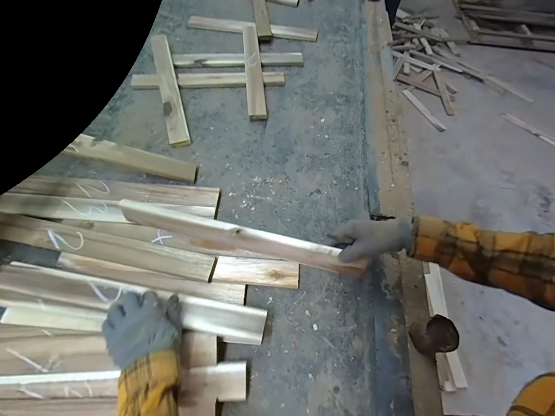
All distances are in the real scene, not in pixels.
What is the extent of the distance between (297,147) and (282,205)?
0.608ft

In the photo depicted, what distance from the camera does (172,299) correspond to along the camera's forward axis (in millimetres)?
407

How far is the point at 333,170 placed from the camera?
0.643 m

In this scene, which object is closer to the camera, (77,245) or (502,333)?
(77,245)

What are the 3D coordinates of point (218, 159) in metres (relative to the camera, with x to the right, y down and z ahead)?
(-0.147, -0.123, 0.648)

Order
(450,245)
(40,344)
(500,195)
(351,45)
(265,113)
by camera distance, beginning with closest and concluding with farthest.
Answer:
(450,245) → (40,344) → (265,113) → (351,45) → (500,195)

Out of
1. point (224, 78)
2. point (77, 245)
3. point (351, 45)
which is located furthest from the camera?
point (351, 45)

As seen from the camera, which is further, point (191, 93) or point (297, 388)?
point (191, 93)

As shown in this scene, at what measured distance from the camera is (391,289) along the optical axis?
50.8cm

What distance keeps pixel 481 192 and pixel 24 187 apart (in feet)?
6.899

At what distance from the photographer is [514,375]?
3.696 ft

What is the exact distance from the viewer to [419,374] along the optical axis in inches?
17.29

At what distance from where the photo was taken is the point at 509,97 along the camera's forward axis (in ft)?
6.953

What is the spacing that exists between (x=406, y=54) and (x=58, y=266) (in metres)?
2.487

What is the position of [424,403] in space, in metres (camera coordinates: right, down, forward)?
(0.238, 0.316, 0.418)

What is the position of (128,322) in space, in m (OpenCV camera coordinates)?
(-0.211, 0.162, 0.365)

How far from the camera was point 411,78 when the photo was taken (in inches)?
80.92

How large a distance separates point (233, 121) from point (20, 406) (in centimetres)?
68.1

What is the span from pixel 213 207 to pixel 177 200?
0.083 metres

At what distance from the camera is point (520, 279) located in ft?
1.117

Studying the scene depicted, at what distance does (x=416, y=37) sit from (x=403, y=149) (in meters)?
2.161

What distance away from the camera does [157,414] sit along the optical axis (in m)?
0.281

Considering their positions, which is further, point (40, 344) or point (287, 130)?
point (287, 130)
